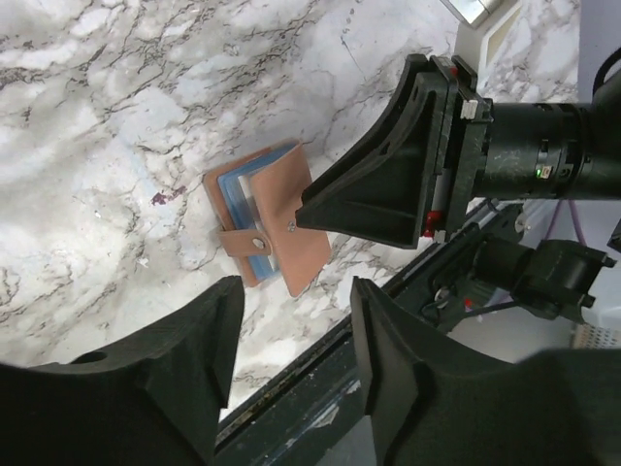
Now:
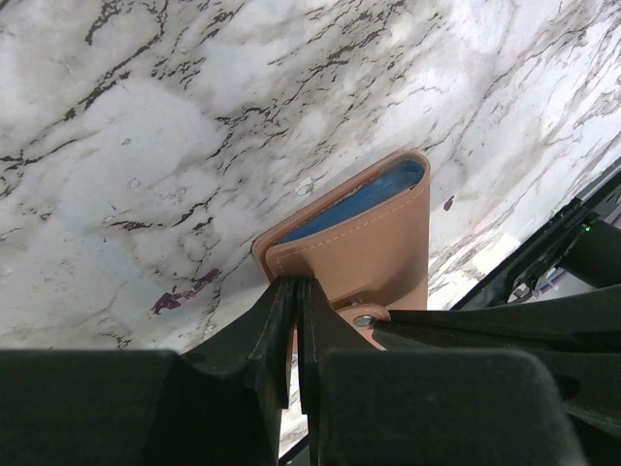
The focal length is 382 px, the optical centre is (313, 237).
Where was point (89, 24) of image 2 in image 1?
[139, 67]
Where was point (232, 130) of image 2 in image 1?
[190, 113]
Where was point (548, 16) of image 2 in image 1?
[359, 82]
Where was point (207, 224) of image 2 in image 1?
[179, 158]
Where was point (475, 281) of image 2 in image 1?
[390, 272]
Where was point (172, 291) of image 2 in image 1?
[161, 192]
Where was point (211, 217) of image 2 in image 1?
[181, 154]
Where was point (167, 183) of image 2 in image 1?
[162, 132]
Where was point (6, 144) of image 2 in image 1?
[107, 103]
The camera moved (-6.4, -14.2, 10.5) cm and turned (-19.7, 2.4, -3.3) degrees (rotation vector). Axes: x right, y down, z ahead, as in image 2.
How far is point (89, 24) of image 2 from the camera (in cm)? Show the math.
Match in image 1: (139, 67)
Lens distortion: small
Without the rotation = (139, 67) rotated by (19.7, -2.4, 3.3) degrees = (86, -150)
Disparity in y = -150 - 24 = -174 px
Pixels from centre = -150 - 237 = -387 px
Depth = (focal length × move down - pixels from centre × move ahead) / disparity = (382 × (-14.2) - (-387) × 10.5) / (-174) = (-5424.4 - (-4063.5)) / (-174) = -1360.9 / (-174) = 7.8 cm
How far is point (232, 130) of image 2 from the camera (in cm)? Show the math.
Match in image 1: (190, 113)
Lens distortion: small
Without the rotation = (190, 113) rotated by (19.7, -2.4, 3.3) degrees = (158, -72)
Disparity in y = -72 - 130 = -202 px
Pixels from centre = -72 - 237 = -309 px
Depth = (focal length × move down - pixels from centre × move ahead) / disparity = (382 × (-14.2) - (-309) × 10.5) / (-202) = (-5424.4 - (-3244.5)) / (-202) = -2179.9 / (-202) = 10.8 cm
